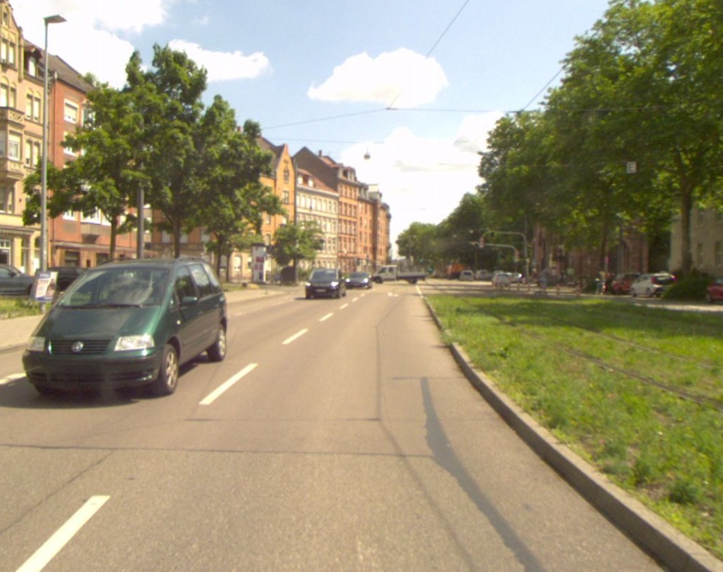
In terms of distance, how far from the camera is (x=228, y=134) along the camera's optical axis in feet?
106

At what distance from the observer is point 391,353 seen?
12302 mm

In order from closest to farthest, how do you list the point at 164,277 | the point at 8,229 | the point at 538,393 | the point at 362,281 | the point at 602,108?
1. the point at 538,393
2. the point at 164,277
3. the point at 602,108
4. the point at 8,229
5. the point at 362,281

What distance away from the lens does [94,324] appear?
7.37 meters

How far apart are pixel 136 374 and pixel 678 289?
3617 centimetres

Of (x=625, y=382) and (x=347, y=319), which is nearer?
(x=625, y=382)

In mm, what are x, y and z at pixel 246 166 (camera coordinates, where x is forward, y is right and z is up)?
(29342, -5716, 5641)

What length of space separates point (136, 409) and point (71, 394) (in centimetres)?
84

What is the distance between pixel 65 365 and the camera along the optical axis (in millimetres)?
6885

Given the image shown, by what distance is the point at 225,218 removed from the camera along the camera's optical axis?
36.4 metres

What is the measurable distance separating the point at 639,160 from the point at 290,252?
3442cm

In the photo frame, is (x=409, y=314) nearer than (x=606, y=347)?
No

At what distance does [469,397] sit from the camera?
8.29 meters

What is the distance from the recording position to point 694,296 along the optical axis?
120 ft

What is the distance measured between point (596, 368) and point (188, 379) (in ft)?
20.0

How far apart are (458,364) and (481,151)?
6531 cm

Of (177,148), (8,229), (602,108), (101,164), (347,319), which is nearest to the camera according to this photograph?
(347,319)

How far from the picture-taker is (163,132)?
2346 cm

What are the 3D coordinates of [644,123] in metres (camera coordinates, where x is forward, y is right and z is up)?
(32.76, 13.19, 7.83)

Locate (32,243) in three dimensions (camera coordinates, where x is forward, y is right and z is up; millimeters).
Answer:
(44188, -24833, 3151)

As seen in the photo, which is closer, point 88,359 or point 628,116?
point 88,359

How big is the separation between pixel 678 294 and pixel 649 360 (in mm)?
29370

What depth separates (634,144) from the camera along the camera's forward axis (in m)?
34.6
